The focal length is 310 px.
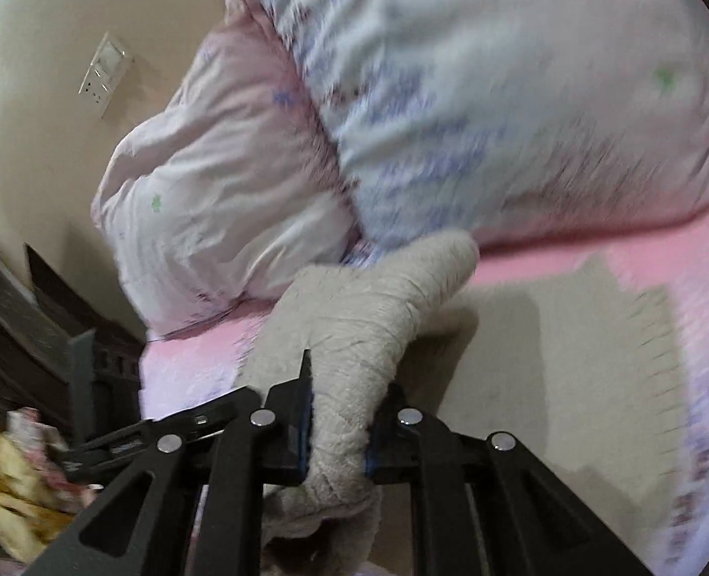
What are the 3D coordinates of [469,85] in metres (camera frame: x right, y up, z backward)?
(0.081, 0.137, -0.165)

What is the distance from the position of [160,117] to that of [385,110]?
0.872ft

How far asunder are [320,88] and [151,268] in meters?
0.331

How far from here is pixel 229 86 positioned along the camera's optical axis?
0.775ft

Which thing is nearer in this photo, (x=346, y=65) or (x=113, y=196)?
(x=346, y=65)

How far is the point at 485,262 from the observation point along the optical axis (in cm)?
25.0

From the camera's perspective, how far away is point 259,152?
0.266m

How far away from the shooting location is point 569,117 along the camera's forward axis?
144mm

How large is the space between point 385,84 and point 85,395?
1.009 ft

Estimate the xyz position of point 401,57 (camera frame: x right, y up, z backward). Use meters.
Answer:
(0.037, 0.167, -0.176)

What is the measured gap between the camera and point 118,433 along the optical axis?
117 mm

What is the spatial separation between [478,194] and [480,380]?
0.137 m

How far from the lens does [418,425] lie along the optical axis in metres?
0.078

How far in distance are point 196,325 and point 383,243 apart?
1.240 ft

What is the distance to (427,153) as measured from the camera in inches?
8.45

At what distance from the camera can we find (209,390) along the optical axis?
1.155 feet

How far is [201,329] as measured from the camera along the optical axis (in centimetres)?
47.5

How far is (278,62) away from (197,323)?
42.4cm

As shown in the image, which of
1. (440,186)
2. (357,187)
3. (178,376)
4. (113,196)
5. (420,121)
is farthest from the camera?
(178,376)

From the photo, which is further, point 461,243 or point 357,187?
point 357,187

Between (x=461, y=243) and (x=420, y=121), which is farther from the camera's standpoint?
(x=420, y=121)

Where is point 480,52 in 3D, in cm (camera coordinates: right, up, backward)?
(8.7, 15.6, -14.7)

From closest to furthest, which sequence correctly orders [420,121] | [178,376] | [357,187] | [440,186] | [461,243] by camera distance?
[461,243], [420,121], [440,186], [357,187], [178,376]
